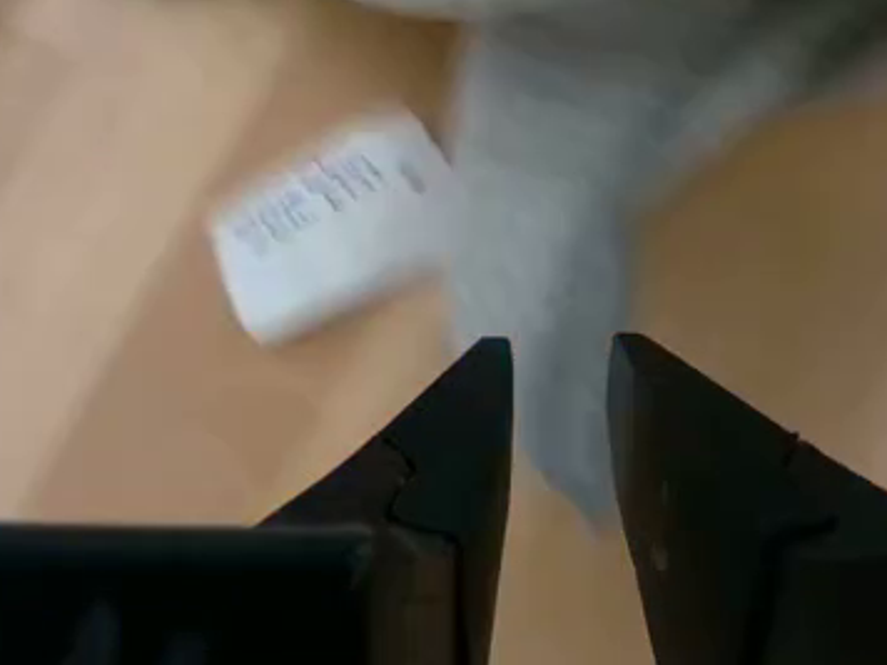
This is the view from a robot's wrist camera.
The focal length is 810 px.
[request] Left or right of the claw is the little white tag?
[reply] left
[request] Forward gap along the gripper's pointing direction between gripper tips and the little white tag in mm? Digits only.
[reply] 58
